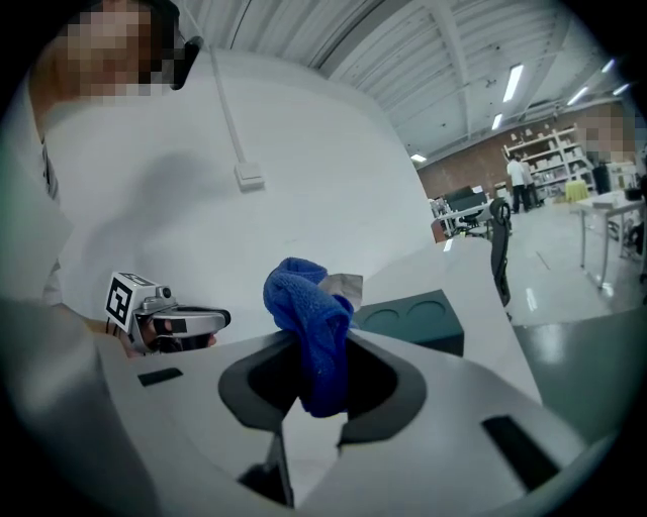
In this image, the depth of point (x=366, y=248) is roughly 78cm.
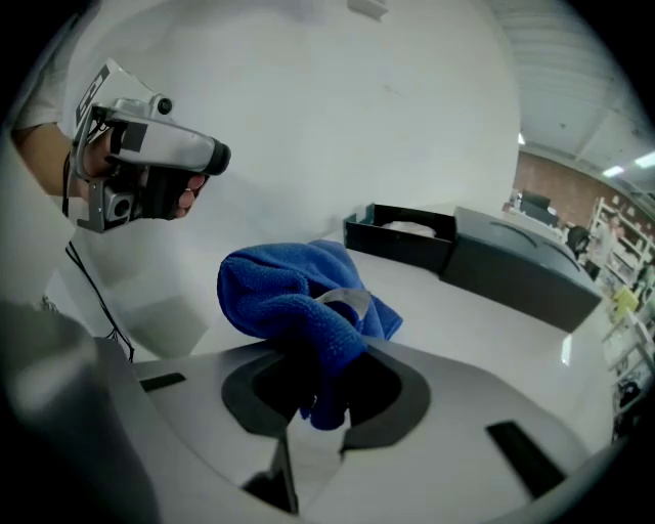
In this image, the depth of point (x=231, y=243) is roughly 28cm.
